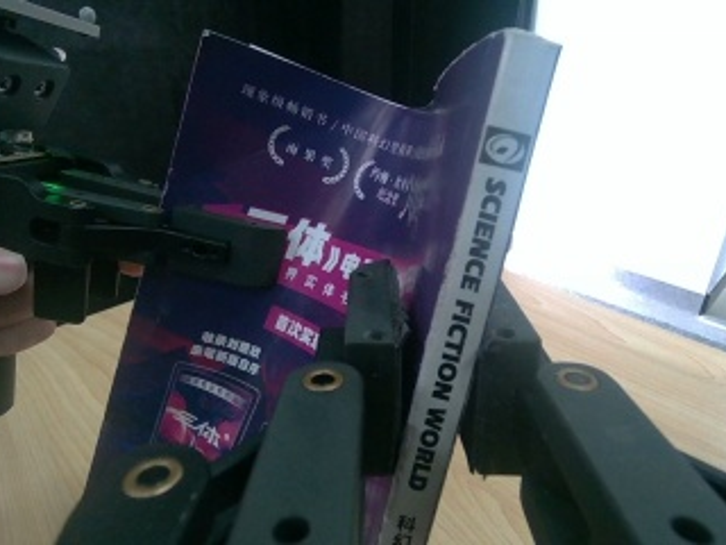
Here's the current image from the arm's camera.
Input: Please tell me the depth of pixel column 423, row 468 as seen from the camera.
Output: approx. 3.0 in
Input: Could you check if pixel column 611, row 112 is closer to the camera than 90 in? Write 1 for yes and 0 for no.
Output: 1
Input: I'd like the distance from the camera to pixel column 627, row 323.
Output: approx. 17.9 in
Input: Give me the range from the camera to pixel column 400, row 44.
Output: approx. 56.9 in
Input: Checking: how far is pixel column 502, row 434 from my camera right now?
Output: approx. 3.0 in
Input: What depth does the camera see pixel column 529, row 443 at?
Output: approx. 2.9 in
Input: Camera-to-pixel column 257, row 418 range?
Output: approx. 7.6 in
